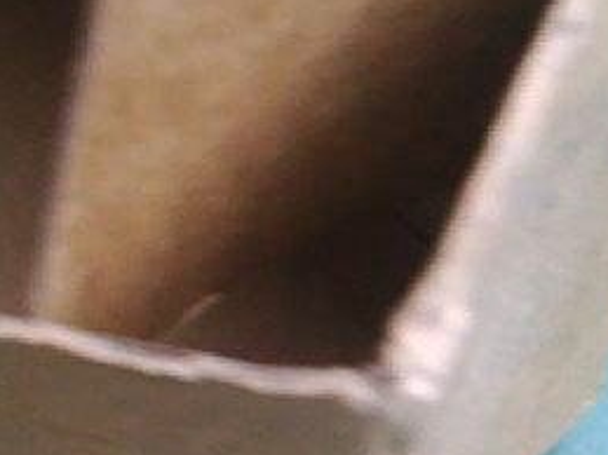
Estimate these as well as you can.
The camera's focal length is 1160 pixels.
<question>What is the distance between the camera and point (15, 245), in millimeters?</question>
<answer>About 300 mm</answer>
<question>Would you say point (308, 348) sits under 600 mm away from the camera?</question>
<answer>Yes</answer>
<question>Quick one: depth of point (383, 289), in millimeters?</question>
<answer>About 296 mm</answer>
<question>Estimate the camera's range to point (261, 317). (in millimeters)</question>
<answer>About 287 mm</answer>
<question>How far is point (383, 289) located from point (15, 245), in millimeters?</question>
<answer>About 97 mm</answer>
<question>Find the distance between point (261, 317) and point (308, 348). (in millimeters)</question>
<answer>About 14 mm</answer>
